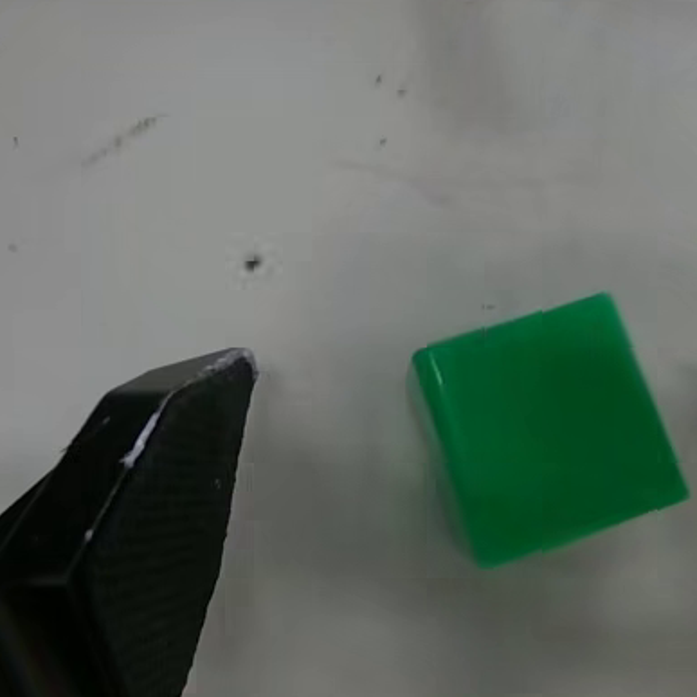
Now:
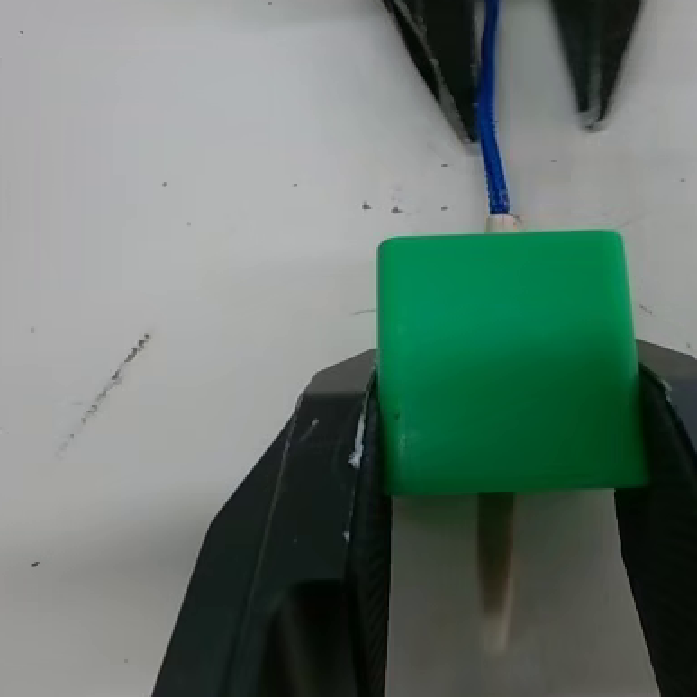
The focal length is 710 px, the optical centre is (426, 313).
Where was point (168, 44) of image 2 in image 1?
out of view
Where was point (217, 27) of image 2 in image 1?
out of view
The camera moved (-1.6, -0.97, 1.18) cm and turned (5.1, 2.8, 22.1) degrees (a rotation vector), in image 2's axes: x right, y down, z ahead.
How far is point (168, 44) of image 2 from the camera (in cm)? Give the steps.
In image 1: out of view, so can't triangulate
Depth by eye ≈ 13.0 cm
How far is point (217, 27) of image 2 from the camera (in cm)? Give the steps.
In image 1: out of view, so can't triangulate
Depth by eye ≈ 13.1 cm
